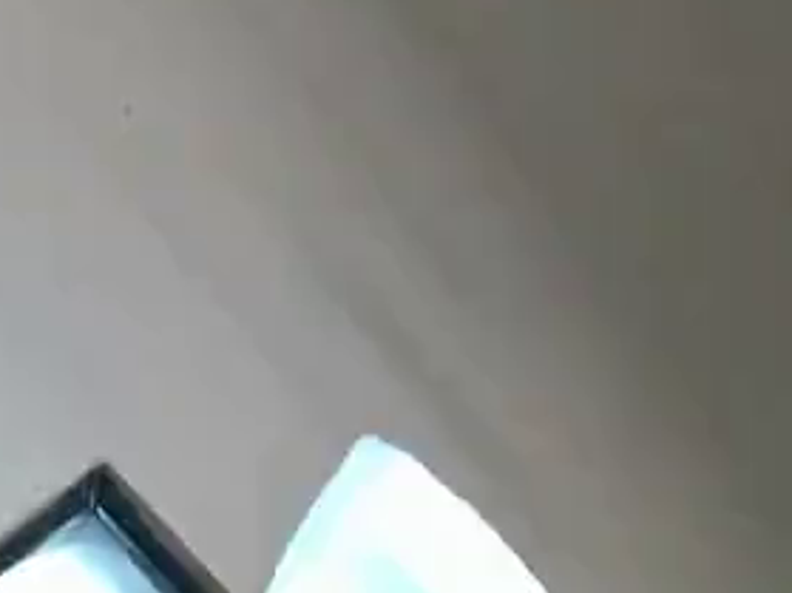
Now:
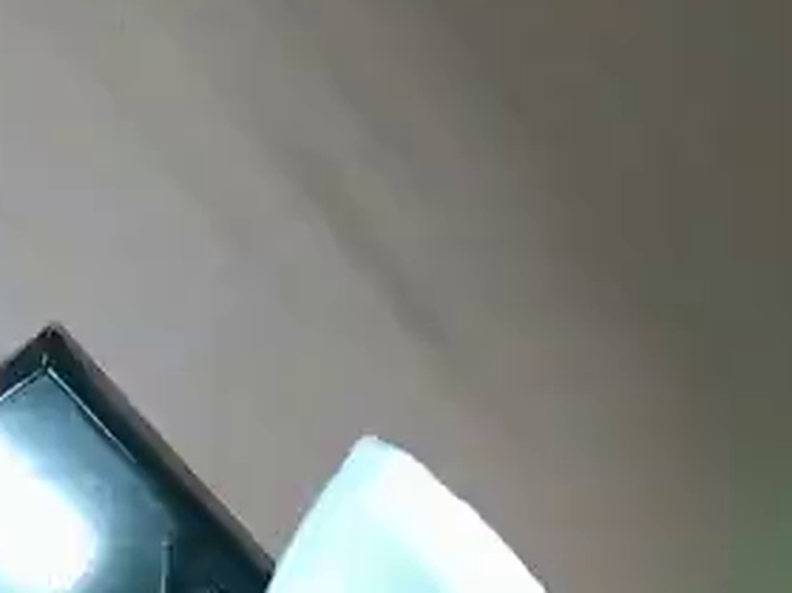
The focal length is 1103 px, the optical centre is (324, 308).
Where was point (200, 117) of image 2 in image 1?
[248, 251]
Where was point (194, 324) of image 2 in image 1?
[243, 459]
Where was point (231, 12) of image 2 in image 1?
[279, 146]
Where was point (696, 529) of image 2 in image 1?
out of view
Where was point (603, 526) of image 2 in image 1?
out of view
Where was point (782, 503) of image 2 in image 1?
out of view
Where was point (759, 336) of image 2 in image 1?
out of view
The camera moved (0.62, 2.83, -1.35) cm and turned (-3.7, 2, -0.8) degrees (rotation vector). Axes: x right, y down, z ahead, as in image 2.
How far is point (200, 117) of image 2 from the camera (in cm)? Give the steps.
Same point in image 1: (248, 251)
Lens distortion: small
With the camera's turn undone = (248, 251) rotated by (3.7, -2, 0.8) degrees = (210, 178)
Disparity in y = 178 - 117 = 61 px
Pixels from centre = 178 - 308 = -130 px
Depth = (focal length · move down - pixels from centre · move ahead) / disparity = (1103 · 2.83 - (-130) · (-1.35)) / 61 = (3121.49 - 175.5) / 61 = 2945.99 / 61 = 48.3 cm
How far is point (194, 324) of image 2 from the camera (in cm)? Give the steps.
Same point in image 1: (243, 459)
Lens distortion: small
With the camera's turn undone = (243, 459) rotated by (3.7, -2, 0.8) degrees = (203, 386)
Disparity in y = 386 - 324 = 62 px
Pixels from centre = 386 - 308 = 78 px
Depth = (focal length · move down - pixels from centre · move ahead) / disparity = (1103 · 2.83 - 78 · (-1.35)) / 62 = (3121.49 - (-105.3)) / 62 = 3226.79 / 62 = 52.0 cm
